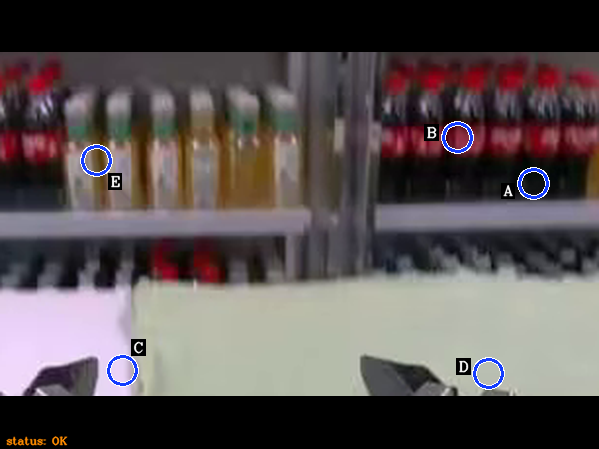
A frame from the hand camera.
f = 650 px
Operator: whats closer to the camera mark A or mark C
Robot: mark C
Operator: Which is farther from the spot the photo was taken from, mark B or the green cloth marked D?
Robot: mark B
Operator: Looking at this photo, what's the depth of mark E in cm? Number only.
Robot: 107.5
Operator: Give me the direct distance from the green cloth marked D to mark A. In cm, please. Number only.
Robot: 82.4
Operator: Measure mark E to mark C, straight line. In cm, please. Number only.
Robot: 68.3
